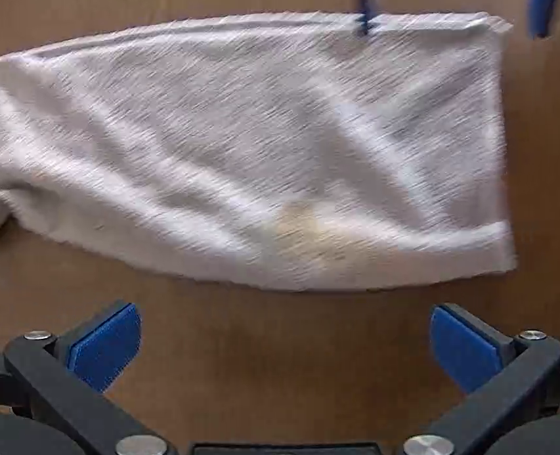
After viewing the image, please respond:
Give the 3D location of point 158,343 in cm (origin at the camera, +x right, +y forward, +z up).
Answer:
(-5.5, 21.2, -5.4)

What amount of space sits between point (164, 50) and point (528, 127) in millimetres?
184

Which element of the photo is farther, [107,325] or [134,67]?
[134,67]

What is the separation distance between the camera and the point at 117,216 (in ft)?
0.708

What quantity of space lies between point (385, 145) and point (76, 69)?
0.168 m

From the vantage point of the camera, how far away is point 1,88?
0.828ft

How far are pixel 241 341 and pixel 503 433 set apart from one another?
149mm

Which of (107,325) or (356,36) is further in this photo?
(356,36)

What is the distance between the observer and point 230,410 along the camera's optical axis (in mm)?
201

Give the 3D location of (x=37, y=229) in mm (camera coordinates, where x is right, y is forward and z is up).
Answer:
(-127, 232, -3)

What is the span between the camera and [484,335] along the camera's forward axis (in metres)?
0.104

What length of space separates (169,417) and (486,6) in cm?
24.7

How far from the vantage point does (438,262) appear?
191mm

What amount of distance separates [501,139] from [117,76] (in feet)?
0.630

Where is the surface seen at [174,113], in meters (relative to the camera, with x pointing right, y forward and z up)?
(-0.051, 0.229, 0.055)

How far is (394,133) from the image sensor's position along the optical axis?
214 mm

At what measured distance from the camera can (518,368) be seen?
3.20 inches

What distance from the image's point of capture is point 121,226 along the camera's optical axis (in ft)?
0.711

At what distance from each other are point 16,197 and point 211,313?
12.2 centimetres

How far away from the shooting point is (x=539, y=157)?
19.6 centimetres

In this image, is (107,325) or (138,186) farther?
(138,186)
